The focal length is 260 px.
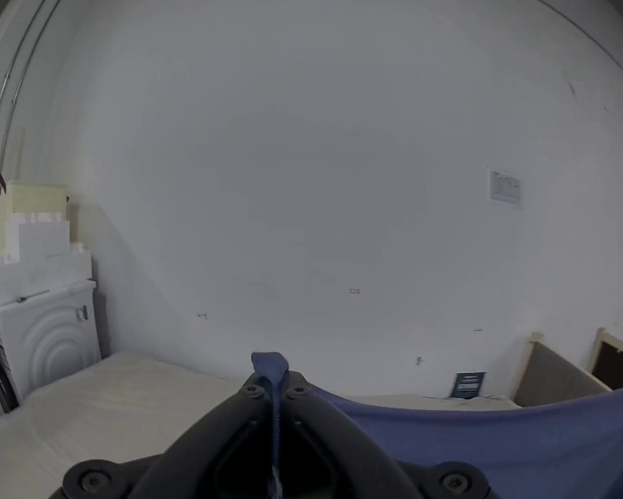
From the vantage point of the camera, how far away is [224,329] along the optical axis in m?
1.072

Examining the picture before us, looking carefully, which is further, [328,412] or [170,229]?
[170,229]

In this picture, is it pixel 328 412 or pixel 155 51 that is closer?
pixel 328 412

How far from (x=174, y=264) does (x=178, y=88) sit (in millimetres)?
868

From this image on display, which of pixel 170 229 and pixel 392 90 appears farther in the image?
pixel 170 229

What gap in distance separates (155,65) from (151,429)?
1666 mm

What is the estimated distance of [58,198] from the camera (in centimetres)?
86.2

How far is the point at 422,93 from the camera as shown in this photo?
0.943 meters

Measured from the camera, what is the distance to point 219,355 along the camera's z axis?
3.561 feet

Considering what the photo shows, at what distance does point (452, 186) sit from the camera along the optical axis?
3.171ft

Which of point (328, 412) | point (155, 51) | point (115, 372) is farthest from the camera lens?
point (155, 51)

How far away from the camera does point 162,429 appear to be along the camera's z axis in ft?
2.004

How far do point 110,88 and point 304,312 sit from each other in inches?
65.21

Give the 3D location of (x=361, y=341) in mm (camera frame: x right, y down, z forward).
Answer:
(214, 377, 1033)

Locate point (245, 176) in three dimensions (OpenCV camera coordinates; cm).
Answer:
(-26.5, -30.0, 101.9)

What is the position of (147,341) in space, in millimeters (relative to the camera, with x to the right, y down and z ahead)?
(-836, 477, 1115)

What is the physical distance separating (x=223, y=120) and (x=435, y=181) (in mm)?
924

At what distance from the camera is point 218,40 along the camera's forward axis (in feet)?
3.201

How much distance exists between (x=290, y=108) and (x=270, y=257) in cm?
62.7

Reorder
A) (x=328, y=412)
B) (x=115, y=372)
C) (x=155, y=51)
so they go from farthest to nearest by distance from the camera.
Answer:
1. (x=155, y=51)
2. (x=115, y=372)
3. (x=328, y=412)

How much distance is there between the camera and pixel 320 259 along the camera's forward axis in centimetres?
102.3

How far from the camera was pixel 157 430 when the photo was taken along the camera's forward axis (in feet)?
1.964

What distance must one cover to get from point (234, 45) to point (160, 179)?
74.9 centimetres
